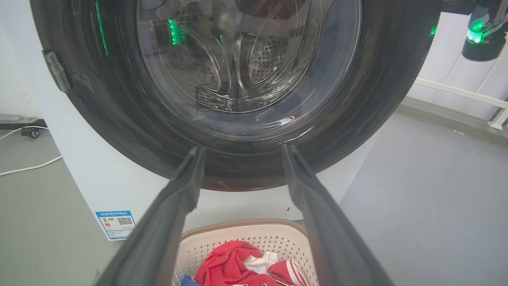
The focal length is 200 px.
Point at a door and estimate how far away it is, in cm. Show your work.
Pixel: (119, 131)
Opposite edges: (66, 95), (405, 95)
Size in the image = 405 - 66 = 339 px
Real size ≈ 48.0 cm
Distance from the camera = focal length × real size / size in the image = 200 × 48.0 / 339 = 28.3 cm
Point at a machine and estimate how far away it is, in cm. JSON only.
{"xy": [99, 174], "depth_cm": 34.5}
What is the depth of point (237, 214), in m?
0.49
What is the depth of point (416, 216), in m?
0.66
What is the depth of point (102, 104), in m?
0.25
